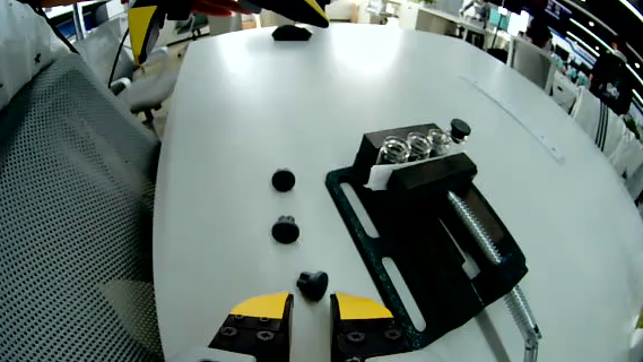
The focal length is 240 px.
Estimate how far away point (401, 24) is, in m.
3.185
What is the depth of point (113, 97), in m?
0.185
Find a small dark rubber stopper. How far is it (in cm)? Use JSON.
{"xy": [313, 284], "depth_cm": 13.0}
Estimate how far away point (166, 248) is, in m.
0.154
